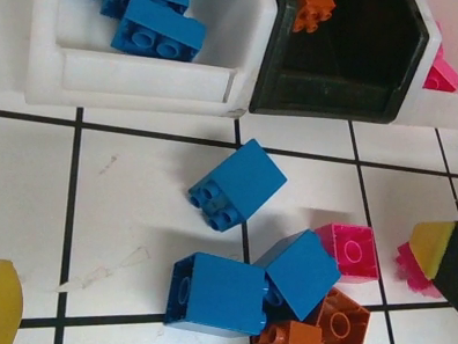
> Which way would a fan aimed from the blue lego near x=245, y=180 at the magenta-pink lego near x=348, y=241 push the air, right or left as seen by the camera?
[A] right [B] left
A
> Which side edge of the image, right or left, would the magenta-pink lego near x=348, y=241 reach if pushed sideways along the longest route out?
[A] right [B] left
B
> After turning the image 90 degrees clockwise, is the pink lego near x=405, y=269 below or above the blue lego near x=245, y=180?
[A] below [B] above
A
